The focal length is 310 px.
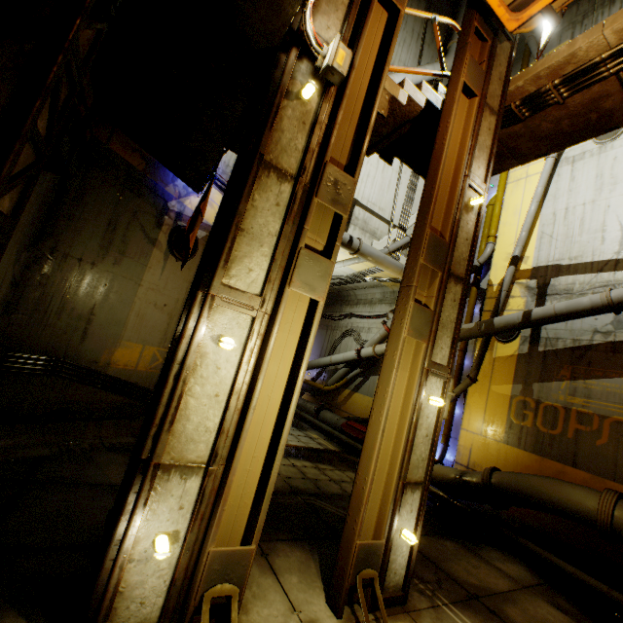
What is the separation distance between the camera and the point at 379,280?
14.0m

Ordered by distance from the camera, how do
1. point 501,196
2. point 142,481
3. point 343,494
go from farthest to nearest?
1. point 501,196
2. point 343,494
3. point 142,481

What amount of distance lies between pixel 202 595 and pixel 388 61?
241 inches

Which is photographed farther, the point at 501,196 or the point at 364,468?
the point at 501,196

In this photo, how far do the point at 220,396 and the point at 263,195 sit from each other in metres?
2.03

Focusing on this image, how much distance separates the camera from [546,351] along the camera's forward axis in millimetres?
8820

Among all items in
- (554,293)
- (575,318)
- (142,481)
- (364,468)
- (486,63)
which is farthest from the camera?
(554,293)

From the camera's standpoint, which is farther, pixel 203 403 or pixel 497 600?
pixel 497 600

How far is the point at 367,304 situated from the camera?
1633cm

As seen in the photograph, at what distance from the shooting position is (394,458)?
404 centimetres

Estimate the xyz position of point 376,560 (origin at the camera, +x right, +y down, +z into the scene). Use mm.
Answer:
(780, 2997, 3754)

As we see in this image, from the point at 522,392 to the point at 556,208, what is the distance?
232 inches

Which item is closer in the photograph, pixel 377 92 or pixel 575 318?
pixel 377 92

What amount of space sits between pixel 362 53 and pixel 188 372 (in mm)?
4358

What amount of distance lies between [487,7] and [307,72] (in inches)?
148

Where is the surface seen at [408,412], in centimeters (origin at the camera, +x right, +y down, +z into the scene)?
(127, 132, 409)

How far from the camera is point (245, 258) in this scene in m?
3.07

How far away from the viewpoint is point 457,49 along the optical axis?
16.3ft

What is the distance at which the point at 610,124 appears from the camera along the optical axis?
5.60m

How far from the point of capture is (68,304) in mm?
5465

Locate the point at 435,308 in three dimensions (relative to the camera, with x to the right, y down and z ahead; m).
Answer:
(1.77, -0.05, 4.43)

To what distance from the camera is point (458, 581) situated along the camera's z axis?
16.1 feet

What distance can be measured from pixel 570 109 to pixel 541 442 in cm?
771
